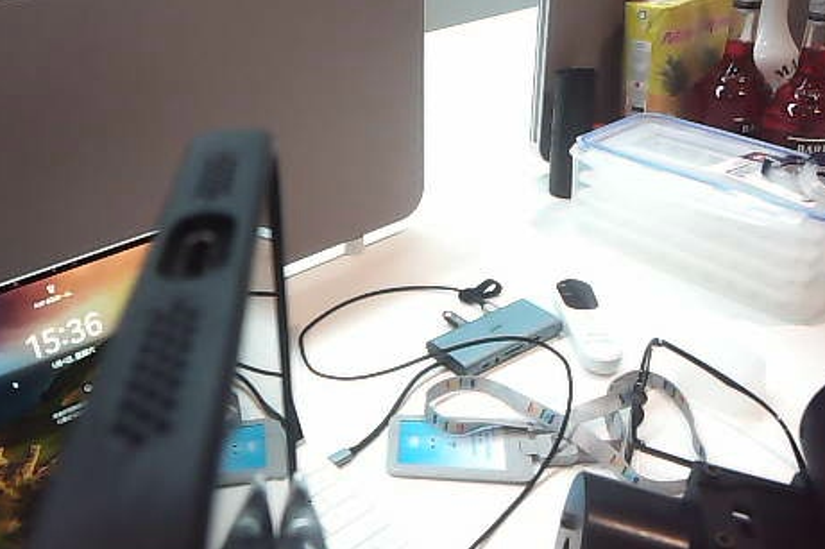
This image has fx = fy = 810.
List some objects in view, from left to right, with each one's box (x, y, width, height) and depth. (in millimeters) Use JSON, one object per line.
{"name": "blue ID badge", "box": [387, 417, 136, 64], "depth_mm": 637}
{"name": "grey lanyard", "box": [424, 370, 281, 124], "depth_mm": 638}
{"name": "blue rectangular device", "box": [426, 299, 136, 77], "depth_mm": 770}
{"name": "black cylinder", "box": [549, 68, 47, 130], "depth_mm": 990}

